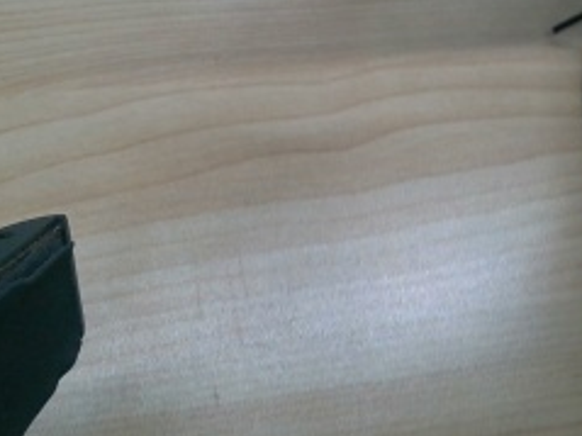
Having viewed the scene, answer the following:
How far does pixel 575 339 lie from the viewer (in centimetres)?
14.0

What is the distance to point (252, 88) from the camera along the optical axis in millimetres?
173

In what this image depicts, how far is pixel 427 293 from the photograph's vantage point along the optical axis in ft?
0.468

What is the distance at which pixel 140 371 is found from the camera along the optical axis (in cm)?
12.5

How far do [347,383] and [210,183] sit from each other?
67 mm

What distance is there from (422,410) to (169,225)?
8.1 centimetres

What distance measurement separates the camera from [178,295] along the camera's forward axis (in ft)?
0.442

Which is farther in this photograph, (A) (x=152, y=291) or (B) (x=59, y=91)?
(B) (x=59, y=91)

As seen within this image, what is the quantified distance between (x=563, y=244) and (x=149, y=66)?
0.140 meters

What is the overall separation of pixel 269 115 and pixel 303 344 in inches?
2.91

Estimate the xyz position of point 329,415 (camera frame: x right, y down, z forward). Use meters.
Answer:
(0.009, 0.047, 0.124)

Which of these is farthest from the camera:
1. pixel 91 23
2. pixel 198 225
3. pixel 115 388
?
pixel 91 23

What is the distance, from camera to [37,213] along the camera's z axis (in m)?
0.142

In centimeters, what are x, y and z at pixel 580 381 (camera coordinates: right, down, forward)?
(7.6, 4.3, 13.4)

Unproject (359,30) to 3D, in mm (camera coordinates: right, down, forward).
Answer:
(25, -67, 192)

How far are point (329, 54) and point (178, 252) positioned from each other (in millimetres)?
89

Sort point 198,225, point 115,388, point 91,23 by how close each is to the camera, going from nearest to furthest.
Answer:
point 115,388, point 198,225, point 91,23

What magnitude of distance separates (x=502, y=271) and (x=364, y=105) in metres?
0.068

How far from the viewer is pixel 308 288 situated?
0.140 m

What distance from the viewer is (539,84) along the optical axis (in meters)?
0.189

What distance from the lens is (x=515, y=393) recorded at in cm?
13.1

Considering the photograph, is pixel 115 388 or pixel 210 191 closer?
pixel 115 388

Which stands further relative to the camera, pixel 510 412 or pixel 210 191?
pixel 210 191
